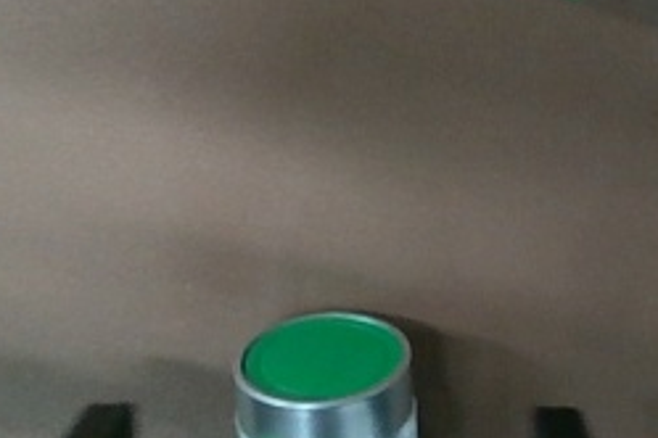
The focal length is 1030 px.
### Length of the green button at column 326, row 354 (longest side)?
It comes to about 0.9 inches.

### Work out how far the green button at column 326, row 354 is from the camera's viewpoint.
I'd estimate 6.0 inches.

